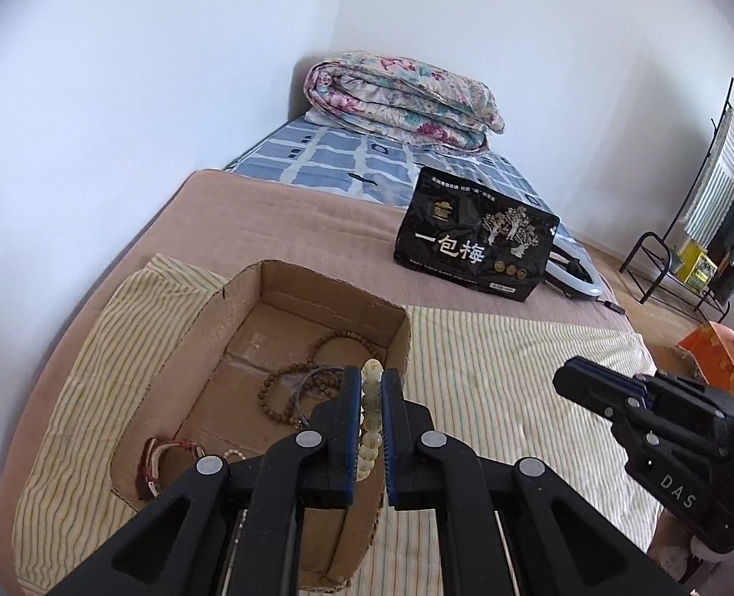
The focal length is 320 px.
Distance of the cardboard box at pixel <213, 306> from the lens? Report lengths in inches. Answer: Around 10.2 inches.
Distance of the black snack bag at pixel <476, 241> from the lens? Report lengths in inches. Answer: Around 17.7 inches.
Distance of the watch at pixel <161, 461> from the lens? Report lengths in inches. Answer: Around 7.6 inches.
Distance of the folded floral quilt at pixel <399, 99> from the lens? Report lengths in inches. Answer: Around 38.1 inches.
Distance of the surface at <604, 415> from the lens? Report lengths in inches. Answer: Around 4.5 inches.
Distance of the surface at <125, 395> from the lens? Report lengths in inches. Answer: Around 8.8 inches.
